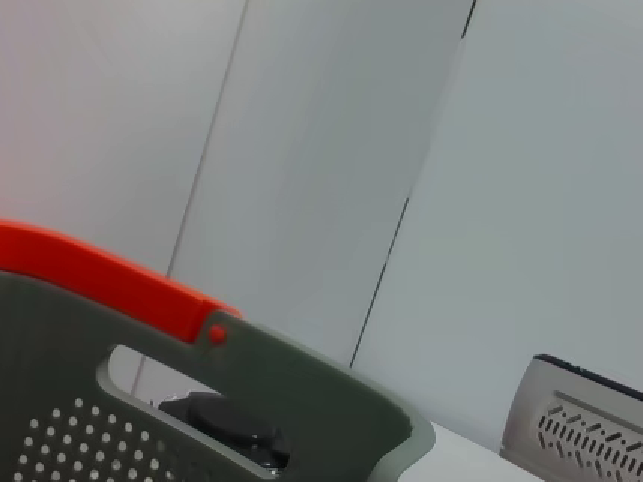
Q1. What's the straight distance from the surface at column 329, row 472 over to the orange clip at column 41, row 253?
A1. about 18.1cm

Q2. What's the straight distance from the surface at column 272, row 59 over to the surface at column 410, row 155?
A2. about 29.7cm

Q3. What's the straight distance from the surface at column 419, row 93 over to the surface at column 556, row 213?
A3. about 17.6cm

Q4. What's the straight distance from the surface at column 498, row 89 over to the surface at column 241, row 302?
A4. about 34.2cm

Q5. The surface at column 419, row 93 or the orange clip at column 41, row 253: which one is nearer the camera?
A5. the orange clip at column 41, row 253

